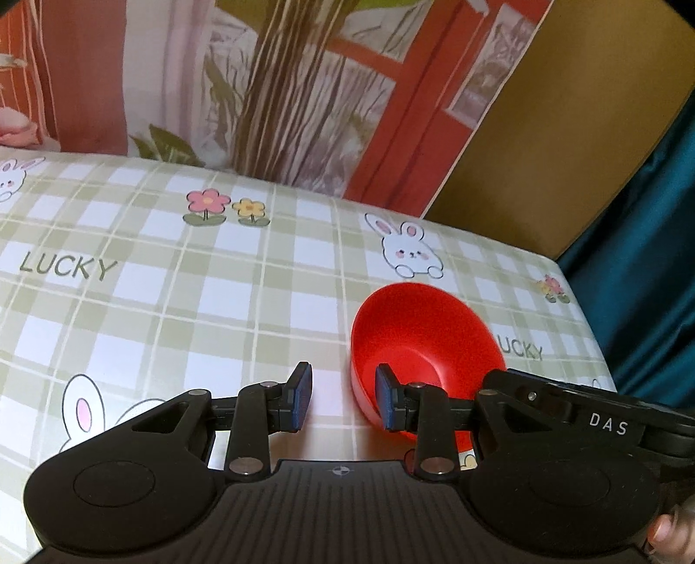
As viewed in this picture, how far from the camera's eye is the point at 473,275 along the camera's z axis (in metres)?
0.327

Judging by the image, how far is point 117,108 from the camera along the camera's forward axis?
0.241 m

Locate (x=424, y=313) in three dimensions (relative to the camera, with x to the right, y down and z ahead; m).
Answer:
(0.054, 0.021, 0.201)

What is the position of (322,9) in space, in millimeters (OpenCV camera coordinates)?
(-16, -231, 195)

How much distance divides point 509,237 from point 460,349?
1.107 feet

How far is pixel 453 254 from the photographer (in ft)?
1.111

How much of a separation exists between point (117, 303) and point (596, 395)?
12.29 inches

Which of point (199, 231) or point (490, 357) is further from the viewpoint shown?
point (199, 231)

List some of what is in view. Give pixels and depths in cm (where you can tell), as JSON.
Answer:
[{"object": "teal curtain", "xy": [643, 243]}, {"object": "red bowl", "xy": [424, 343], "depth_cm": 20.5}, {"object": "checked tablecloth", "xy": [217, 295], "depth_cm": 20.6}]

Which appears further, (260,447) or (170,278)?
(170,278)

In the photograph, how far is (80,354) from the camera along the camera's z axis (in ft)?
0.461

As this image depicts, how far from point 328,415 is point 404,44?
1.009 feet

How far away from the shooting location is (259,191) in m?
0.297

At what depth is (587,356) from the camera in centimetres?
31.1

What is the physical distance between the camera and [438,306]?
0.652 feet

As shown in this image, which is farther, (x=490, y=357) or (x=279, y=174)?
(x=279, y=174)

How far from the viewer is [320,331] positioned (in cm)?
21.7

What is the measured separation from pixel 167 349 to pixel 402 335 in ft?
0.492
